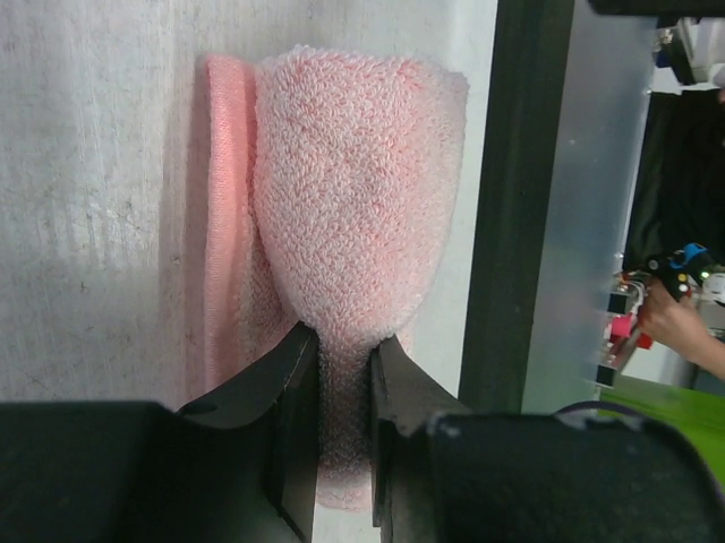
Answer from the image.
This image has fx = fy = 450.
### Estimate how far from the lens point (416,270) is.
4.9 in

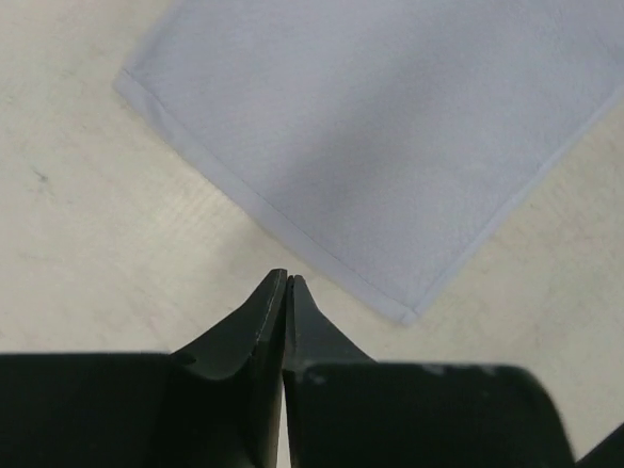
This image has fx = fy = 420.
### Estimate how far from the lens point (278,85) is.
9.7 in

